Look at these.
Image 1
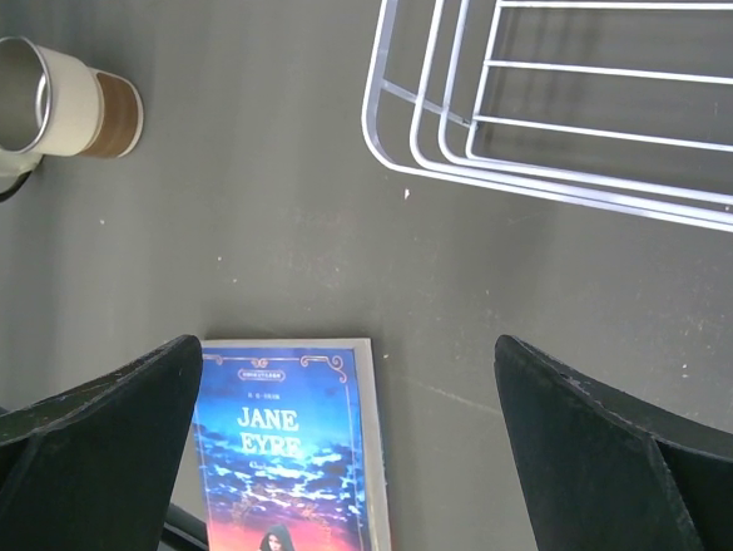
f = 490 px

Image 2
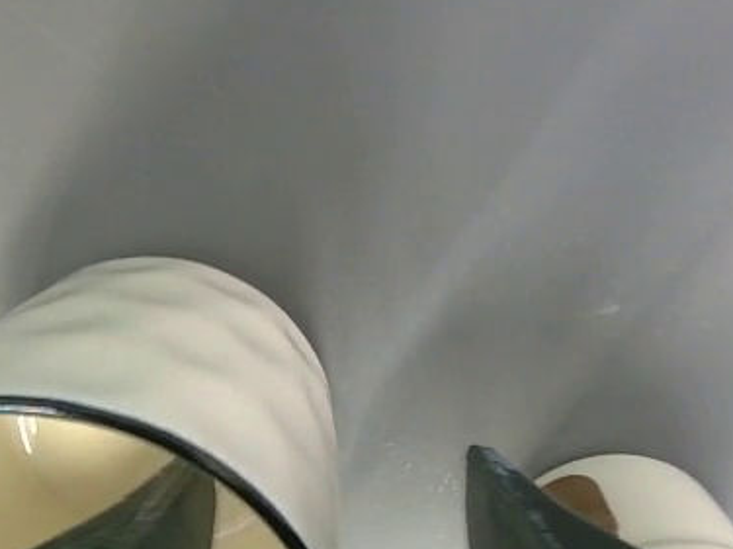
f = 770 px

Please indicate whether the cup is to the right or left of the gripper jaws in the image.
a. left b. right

b. right

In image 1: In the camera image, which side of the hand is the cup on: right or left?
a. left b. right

a. left

